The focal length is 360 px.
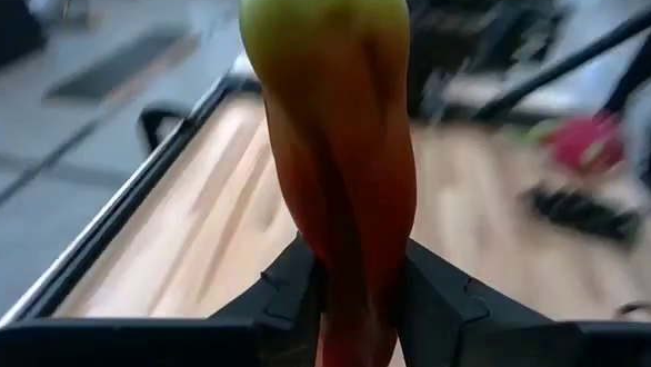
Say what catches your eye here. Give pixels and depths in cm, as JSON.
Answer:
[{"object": "red-and-yellow mango", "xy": [331, 160], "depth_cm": 7.3}]

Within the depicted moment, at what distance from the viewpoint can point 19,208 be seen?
1.593 meters

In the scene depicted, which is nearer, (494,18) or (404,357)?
(404,357)

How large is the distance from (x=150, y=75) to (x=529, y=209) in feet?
9.243

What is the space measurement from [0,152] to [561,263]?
2493mm

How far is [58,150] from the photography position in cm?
192.4

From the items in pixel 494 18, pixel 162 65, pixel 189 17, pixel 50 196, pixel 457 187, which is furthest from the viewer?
pixel 189 17

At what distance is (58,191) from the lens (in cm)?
168.5

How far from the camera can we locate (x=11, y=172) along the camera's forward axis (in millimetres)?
1773

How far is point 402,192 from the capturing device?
8.1 centimetres

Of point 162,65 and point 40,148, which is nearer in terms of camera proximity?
point 40,148

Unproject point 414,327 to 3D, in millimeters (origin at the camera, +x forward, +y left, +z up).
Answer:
(80, -20, -32)

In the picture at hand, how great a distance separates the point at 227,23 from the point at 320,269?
13.258 ft

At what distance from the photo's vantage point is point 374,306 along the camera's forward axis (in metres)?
0.088

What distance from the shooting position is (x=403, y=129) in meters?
0.078

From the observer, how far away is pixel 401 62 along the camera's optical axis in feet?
0.237

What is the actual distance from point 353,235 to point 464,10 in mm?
341

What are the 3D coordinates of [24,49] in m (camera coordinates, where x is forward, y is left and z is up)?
(2.760, 2.309, 1.029)
